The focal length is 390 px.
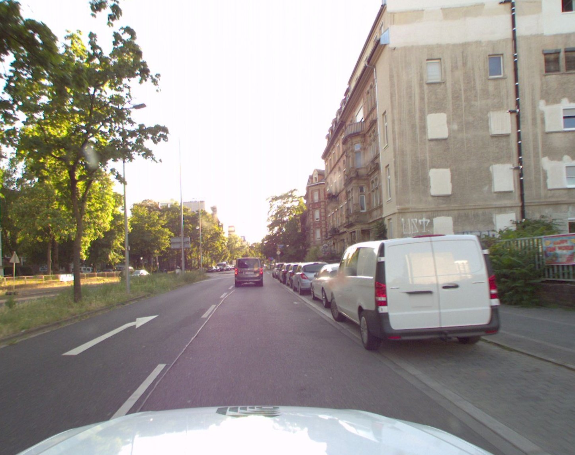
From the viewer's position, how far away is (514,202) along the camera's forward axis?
26.9m

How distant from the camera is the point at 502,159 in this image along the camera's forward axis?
27.2 metres

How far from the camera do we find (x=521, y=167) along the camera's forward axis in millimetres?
26965

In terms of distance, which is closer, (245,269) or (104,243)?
(245,269)

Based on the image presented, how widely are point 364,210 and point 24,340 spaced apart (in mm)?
29358

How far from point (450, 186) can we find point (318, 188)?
155ft

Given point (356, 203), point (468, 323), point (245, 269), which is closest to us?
point (468, 323)

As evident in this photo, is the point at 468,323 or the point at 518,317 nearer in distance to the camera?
the point at 468,323

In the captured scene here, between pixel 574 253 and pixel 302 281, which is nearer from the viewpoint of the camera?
pixel 574 253

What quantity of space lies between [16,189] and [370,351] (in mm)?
53475

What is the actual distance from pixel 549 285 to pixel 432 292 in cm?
569

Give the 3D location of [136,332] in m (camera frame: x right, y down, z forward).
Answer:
(-3.41, 2.32, 8.16)

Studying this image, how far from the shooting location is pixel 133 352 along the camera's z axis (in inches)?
247

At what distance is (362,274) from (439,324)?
4.77 ft

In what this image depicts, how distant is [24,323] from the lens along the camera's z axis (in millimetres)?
8167

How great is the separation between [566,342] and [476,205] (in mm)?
21861

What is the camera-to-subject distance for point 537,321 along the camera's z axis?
27.0 ft

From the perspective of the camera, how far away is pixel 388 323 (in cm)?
601

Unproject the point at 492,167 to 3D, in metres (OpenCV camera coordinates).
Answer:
(12.97, -3.65, 27.12)

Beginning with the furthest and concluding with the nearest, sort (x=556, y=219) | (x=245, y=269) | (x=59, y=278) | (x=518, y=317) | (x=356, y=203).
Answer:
(x=59, y=278) > (x=356, y=203) > (x=556, y=219) > (x=245, y=269) > (x=518, y=317)

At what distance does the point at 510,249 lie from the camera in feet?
35.9

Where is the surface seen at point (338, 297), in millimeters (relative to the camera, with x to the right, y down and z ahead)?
(1177, 1713, 9515)

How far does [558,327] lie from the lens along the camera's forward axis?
24.8ft
